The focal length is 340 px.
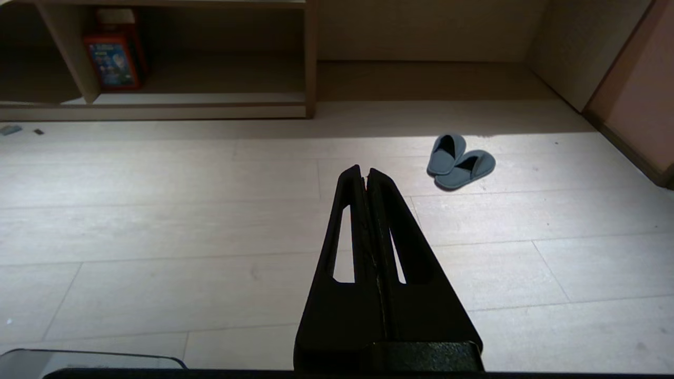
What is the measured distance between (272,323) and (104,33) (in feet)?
3.812

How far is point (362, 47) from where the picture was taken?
1.675 m

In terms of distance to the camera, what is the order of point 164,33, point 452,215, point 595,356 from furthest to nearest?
point 164,33, point 452,215, point 595,356

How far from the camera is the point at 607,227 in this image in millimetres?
1008

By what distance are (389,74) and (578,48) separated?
0.808 m

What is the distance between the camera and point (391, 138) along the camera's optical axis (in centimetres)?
126.7

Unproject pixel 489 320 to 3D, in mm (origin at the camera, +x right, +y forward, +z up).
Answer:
(349, 781, -299)

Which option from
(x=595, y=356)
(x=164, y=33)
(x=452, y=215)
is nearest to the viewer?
(x=595, y=356)

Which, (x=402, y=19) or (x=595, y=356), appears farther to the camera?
(x=402, y=19)

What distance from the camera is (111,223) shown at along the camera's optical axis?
92.4cm

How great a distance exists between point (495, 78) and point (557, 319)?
1229mm

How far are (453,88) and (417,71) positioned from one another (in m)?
0.205

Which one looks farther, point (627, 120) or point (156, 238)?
point (627, 120)

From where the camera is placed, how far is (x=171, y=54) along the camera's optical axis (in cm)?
149.1

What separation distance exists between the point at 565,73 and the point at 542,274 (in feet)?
3.623

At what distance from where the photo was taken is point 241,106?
4.157 ft

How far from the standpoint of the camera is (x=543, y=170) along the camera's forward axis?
1.181m

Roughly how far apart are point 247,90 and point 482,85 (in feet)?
3.513

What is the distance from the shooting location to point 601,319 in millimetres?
792

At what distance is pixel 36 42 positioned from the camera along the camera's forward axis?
58.02 inches

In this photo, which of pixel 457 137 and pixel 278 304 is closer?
pixel 278 304

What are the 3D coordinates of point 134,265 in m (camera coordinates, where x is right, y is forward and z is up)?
(-0.507, 0.838, -0.184)

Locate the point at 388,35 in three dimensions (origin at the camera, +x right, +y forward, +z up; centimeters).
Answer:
(24.2, 164.4, 75.2)
